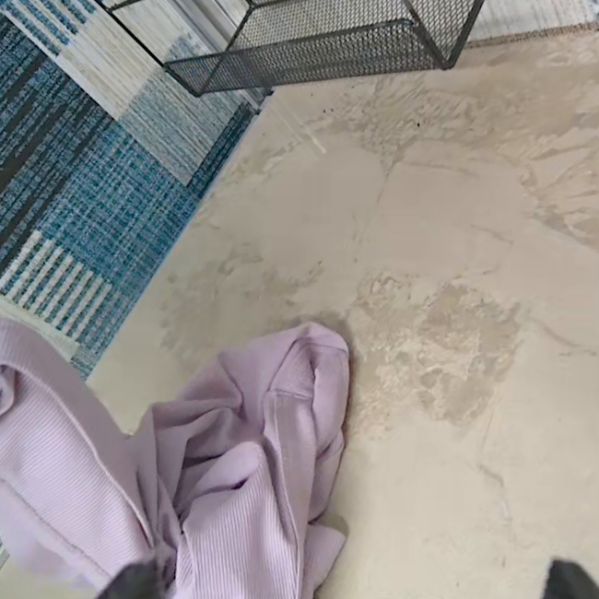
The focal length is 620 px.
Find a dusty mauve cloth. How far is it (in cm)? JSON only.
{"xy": [204, 497], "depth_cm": 35.6}
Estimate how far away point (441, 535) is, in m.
0.324
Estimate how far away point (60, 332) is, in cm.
67.7
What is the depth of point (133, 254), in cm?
72.5
